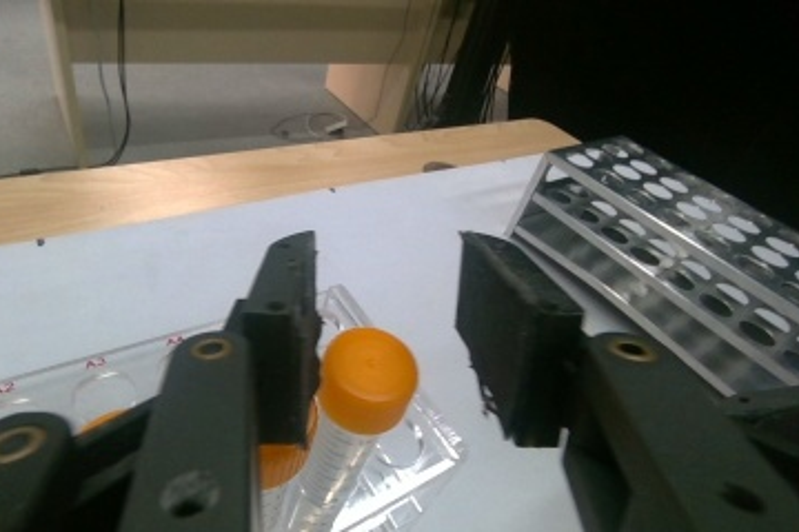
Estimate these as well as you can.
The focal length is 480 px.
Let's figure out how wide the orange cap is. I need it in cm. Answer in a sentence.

The orange cap has a width of 1.9 cm.

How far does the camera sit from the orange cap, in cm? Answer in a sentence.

The distance from the camera to the orange cap is 9.9 cm.

